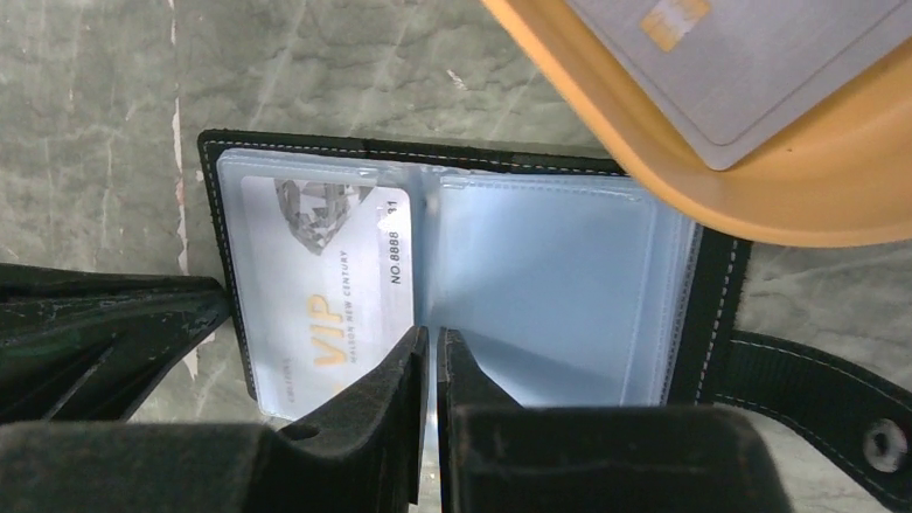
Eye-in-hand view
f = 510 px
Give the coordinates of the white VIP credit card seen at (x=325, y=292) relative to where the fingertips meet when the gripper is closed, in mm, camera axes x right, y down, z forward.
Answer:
-34, -14, 10
